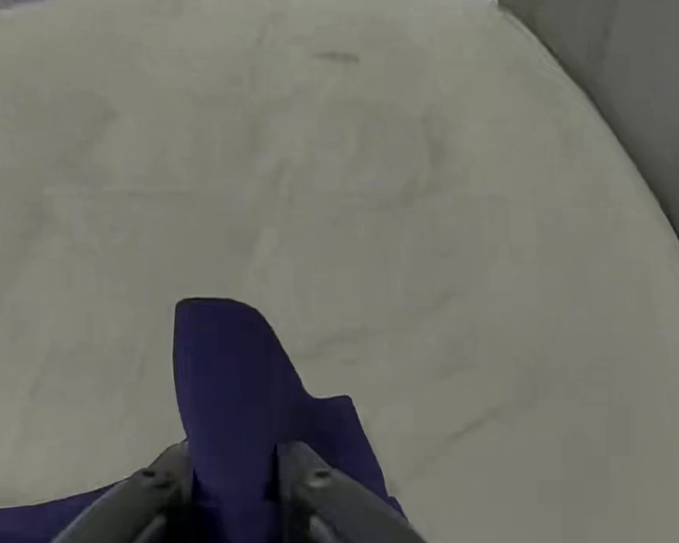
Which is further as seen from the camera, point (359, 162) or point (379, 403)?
point (359, 162)

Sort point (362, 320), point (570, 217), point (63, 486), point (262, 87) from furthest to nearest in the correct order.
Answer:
1. point (262, 87)
2. point (570, 217)
3. point (362, 320)
4. point (63, 486)

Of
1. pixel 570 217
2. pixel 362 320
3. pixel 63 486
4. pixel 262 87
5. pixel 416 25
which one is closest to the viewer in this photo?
pixel 63 486

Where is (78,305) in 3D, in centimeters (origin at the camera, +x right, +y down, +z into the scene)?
(-13.7, 1.9, 20.5)

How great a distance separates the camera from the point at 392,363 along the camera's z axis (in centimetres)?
21.0

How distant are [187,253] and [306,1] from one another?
443mm

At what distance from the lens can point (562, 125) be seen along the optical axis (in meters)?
0.370

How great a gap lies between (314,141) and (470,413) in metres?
0.210

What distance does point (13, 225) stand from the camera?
0.232m

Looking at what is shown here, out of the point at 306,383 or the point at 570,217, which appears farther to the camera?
the point at 570,217

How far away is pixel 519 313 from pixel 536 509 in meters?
0.104

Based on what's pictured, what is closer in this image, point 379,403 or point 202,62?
point 379,403

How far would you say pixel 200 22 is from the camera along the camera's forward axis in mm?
449

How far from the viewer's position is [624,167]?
1.133ft

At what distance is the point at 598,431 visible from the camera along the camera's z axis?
0.198 metres

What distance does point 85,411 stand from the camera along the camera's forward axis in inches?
6.76

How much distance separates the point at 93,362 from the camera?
0.187 metres

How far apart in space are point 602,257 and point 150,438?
0.292 m

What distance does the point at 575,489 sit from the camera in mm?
179

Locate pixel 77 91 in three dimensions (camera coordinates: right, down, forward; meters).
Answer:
(-0.237, -0.171, 0.337)

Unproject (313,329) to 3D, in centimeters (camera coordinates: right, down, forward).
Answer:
(-1.2, 2.8, 21.6)

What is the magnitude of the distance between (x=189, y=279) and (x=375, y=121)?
0.649 feet

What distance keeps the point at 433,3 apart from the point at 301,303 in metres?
0.539
